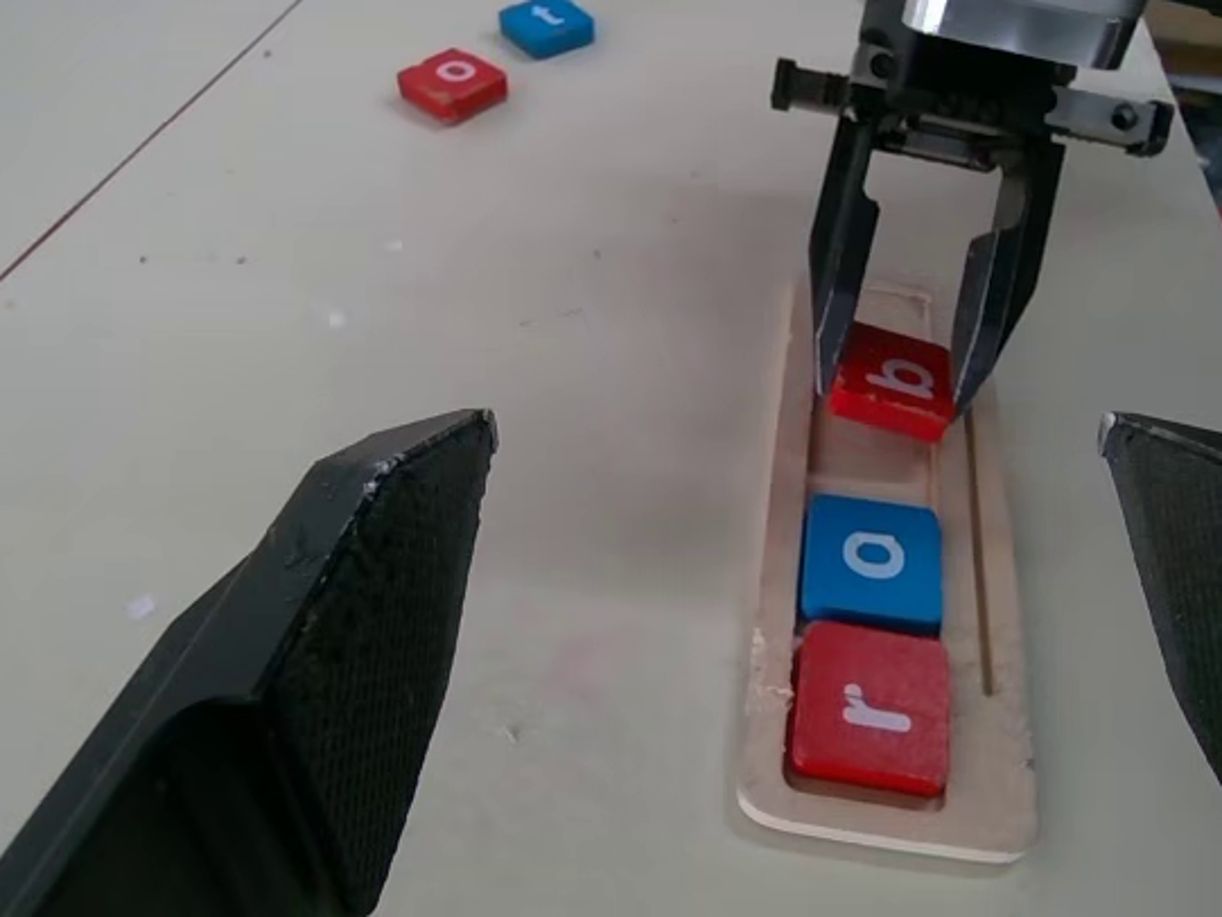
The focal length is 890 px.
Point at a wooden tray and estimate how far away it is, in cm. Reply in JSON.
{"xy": [981, 821], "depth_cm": 16.8}
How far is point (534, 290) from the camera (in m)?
0.261
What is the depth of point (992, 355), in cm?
22.3
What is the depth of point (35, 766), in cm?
16.0
